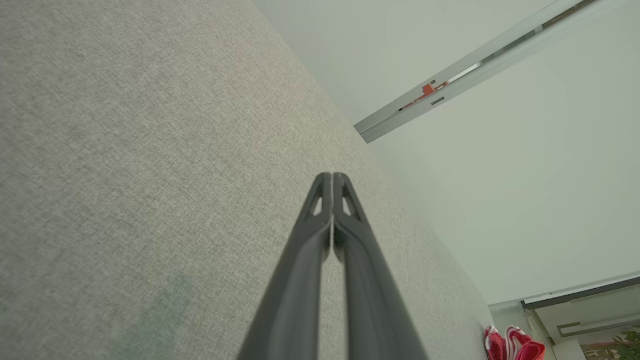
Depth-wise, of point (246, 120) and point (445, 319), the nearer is point (246, 120).
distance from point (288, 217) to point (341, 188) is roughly 142 millimeters
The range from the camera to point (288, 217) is 229 millimeters.
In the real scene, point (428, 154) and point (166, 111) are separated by 743 millimeters, point to point.
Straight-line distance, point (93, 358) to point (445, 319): 413 millimeters.
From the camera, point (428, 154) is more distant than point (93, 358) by 670 millimeters.
